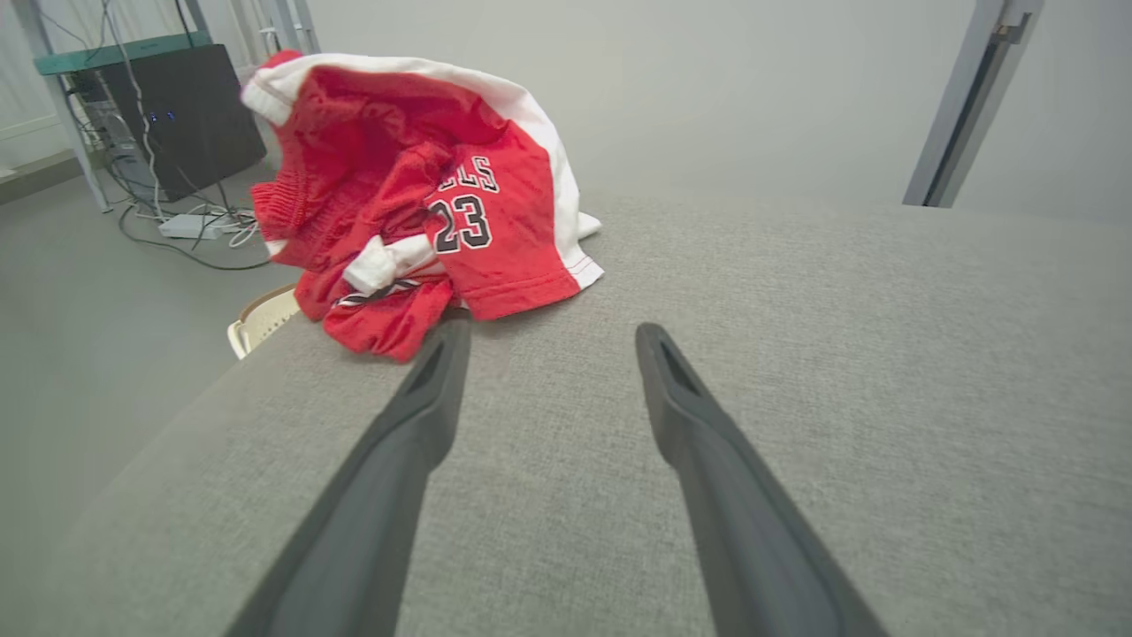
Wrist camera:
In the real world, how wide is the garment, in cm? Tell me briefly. For the garment, the width is 18.9 cm.
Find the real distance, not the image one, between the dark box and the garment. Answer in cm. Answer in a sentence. The dark box and the garment sit about 149.1 cm from each other.
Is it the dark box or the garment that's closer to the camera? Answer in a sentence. Between the dark box and the garment, the one that comes first in depth is the garment.
